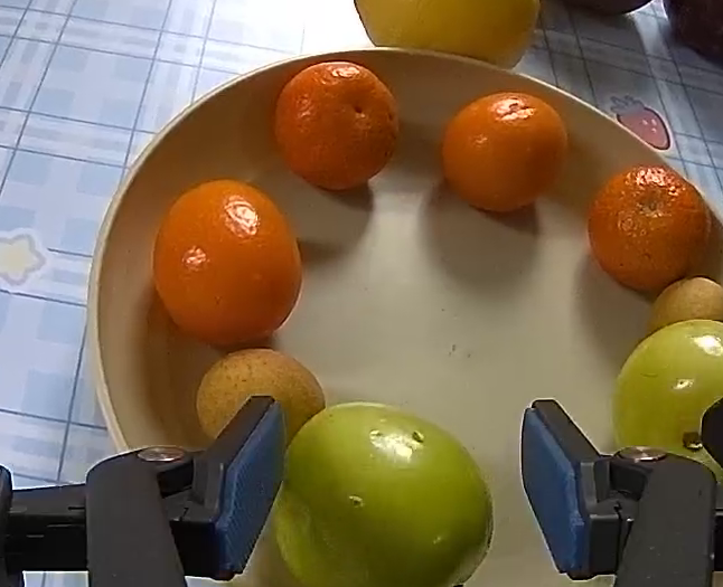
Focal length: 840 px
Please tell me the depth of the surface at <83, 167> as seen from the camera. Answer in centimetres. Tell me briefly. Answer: The surface at <83, 167> sits 23.9 centimetres from the camera.
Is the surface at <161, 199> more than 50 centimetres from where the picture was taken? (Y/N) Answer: N.
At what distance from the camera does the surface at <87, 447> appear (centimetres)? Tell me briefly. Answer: The depth of the surface at <87, 447> is 19.2 centimetres.
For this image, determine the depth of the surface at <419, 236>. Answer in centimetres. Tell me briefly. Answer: In camera coordinates, the surface at <419, 236> has a depth of 24.8 centimetres.
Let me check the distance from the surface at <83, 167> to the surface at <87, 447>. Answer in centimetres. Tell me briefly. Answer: The surface at <87, 447> lies at a distance from the surface at <83, 167> of about 9.0 centimetres.
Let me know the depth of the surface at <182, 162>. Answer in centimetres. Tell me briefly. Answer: The camera sees the surface at <182, 162> at a depth of 21.9 centimetres.
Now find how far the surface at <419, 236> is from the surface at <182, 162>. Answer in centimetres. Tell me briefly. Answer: Measured point to point, the surface at <182, 162> and the surface at <419, 236> are 7.4 centimetres apart.
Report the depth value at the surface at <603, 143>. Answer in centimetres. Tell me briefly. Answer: In this image, the depth of the surface at <603, 143> is roughly 26.5 centimetres.
